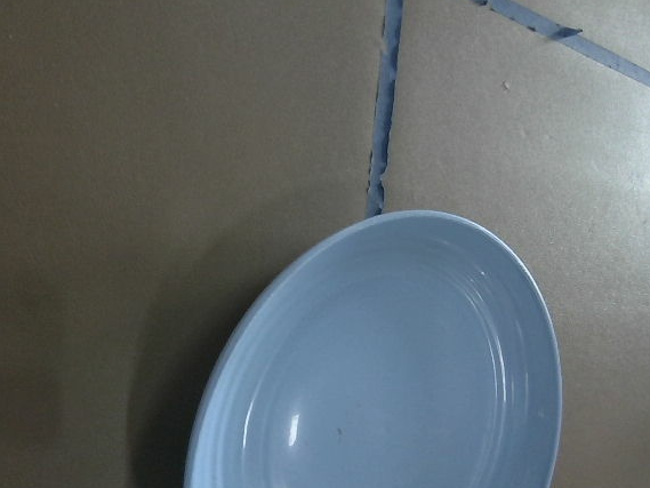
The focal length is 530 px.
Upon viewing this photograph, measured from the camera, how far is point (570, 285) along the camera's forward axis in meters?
0.322

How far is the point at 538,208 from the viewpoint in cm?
30.3

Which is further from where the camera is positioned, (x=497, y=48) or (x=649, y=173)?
(x=649, y=173)

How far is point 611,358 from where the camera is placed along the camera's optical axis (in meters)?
0.349

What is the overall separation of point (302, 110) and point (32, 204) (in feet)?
0.348

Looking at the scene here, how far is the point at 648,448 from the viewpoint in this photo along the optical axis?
1.244 ft

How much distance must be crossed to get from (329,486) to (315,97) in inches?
6.51

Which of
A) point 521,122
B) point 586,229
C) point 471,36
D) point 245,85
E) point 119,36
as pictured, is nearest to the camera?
point 119,36

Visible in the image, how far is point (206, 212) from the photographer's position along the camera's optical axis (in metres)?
0.199

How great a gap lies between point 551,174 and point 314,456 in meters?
0.206

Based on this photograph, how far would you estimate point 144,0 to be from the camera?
0.608ft

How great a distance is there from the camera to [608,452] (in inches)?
13.83

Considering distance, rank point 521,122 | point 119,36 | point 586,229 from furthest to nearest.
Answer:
point 586,229 > point 521,122 > point 119,36

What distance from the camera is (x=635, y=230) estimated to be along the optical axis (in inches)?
14.13

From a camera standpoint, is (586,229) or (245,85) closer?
(245,85)

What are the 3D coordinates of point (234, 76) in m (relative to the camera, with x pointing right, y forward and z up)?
(-0.034, 0.204, 0.064)

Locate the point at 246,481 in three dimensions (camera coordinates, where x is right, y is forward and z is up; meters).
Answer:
(-0.030, 0.203, -0.091)

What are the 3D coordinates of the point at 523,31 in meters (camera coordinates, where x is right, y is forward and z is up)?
(0.109, 0.291, 0.117)

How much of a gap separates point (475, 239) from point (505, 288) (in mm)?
38

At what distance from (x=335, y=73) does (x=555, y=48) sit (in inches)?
6.15

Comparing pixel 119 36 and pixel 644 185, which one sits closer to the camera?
pixel 119 36

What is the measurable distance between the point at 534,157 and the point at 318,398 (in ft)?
0.598

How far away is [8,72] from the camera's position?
0.164 metres
